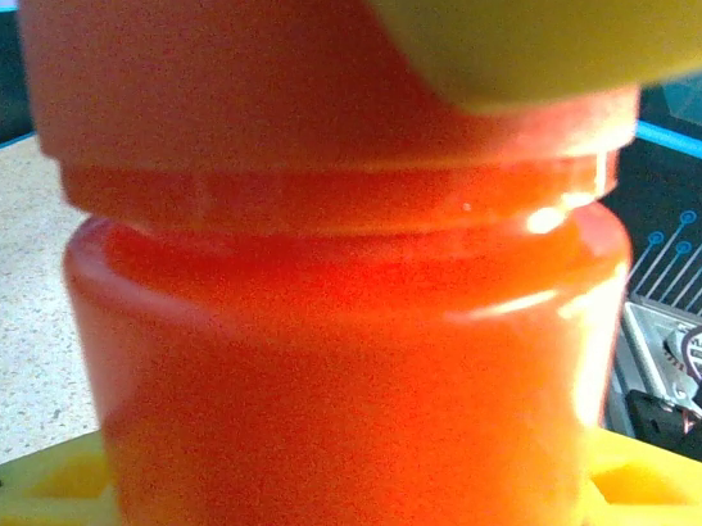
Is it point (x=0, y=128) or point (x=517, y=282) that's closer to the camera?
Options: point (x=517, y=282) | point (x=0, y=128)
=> point (x=517, y=282)
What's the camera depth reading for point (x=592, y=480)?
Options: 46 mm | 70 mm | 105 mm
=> 70 mm
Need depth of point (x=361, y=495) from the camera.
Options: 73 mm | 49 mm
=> 49 mm
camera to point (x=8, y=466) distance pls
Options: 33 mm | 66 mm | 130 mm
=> 66 mm
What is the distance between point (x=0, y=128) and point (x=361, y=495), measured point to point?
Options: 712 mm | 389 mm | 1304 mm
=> 712 mm
